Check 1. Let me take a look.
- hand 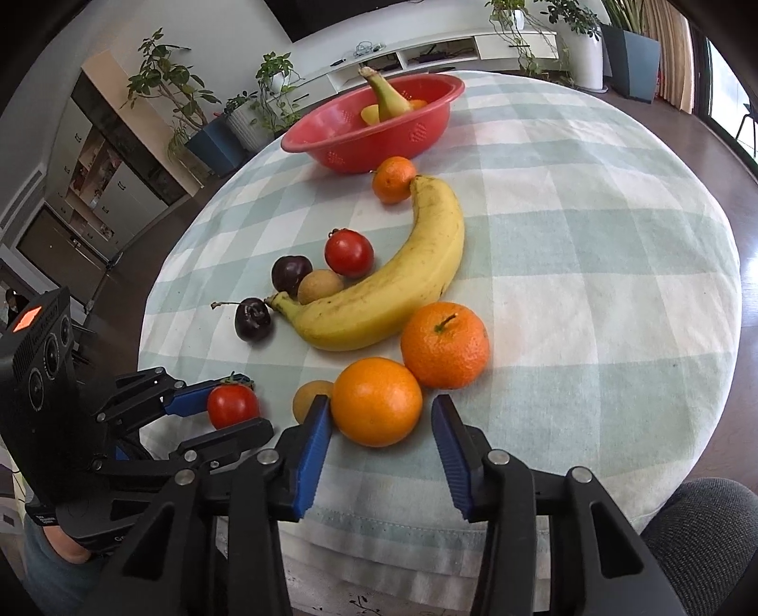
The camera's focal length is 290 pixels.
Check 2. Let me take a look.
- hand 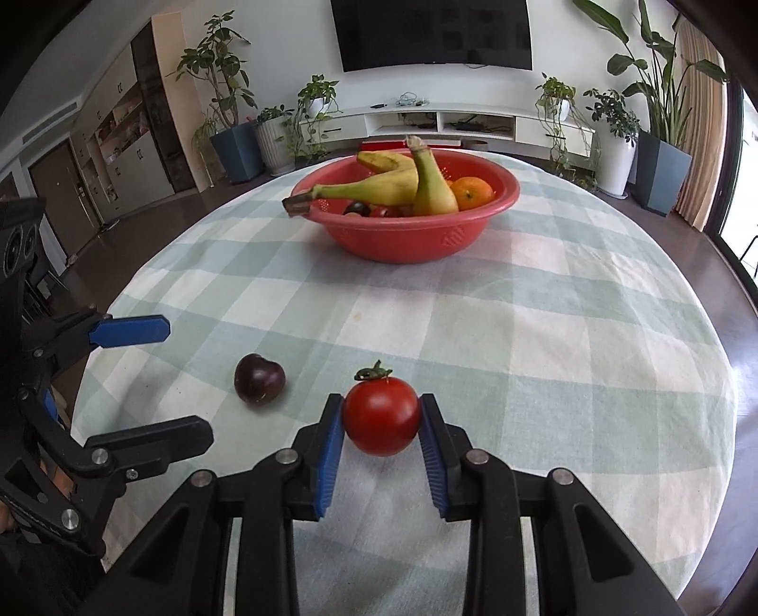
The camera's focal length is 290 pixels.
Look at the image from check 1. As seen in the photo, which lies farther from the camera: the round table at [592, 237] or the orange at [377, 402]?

Looking at the round table at [592, 237] and the orange at [377, 402], the one further back is the round table.

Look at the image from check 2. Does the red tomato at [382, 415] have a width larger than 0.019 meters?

Yep.

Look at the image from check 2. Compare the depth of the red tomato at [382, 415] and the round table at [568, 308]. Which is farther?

Between the red tomato at [382, 415] and the round table at [568, 308], the object deeper in the scene is the round table.

